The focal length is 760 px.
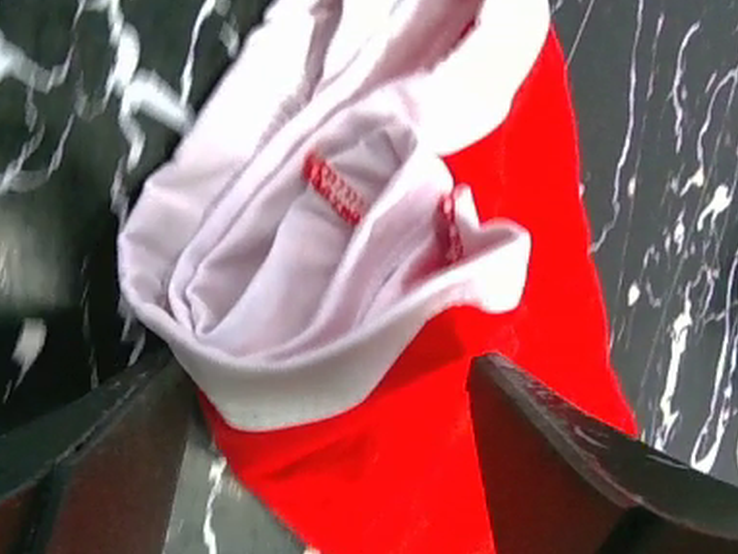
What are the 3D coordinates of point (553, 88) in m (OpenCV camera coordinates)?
(0.045, -0.046, 0.186)

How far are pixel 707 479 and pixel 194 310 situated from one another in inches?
3.55

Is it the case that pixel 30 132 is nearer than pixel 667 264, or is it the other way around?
pixel 30 132

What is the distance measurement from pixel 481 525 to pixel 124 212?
0.115 meters

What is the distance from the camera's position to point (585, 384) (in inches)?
8.27

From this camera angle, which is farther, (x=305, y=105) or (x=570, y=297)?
(x=570, y=297)

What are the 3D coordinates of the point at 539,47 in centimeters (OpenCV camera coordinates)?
(3.7, -4.9, 16.4)

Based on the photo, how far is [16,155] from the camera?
4.91 inches

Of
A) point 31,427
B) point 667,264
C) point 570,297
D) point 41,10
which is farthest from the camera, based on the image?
point 667,264

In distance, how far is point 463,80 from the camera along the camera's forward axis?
0.504 feet

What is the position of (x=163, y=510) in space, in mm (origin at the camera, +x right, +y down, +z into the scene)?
(-37, 42, 133)

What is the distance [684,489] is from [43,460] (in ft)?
0.234

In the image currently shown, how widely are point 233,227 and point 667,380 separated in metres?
0.193

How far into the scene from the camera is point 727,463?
0.320 m

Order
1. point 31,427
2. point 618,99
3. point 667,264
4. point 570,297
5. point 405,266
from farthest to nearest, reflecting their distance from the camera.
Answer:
1. point 667,264
2. point 618,99
3. point 570,297
4. point 405,266
5. point 31,427

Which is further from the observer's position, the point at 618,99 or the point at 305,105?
the point at 618,99

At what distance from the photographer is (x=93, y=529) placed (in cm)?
9.5

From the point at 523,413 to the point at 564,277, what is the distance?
96 millimetres

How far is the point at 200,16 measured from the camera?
0.140 meters

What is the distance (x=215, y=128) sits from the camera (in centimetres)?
14.2

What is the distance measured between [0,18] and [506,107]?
10.1 cm

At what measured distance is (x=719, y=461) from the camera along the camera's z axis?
0.314 meters

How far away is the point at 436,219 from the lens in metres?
0.152
